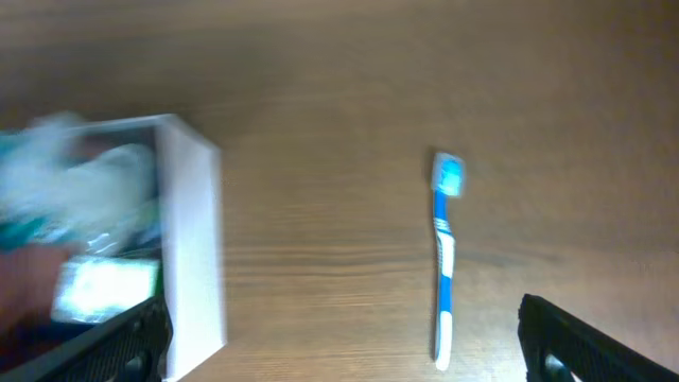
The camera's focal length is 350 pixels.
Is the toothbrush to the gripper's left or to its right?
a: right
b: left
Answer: a: right
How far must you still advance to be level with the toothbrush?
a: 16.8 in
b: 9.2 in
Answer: b: 9.2 in
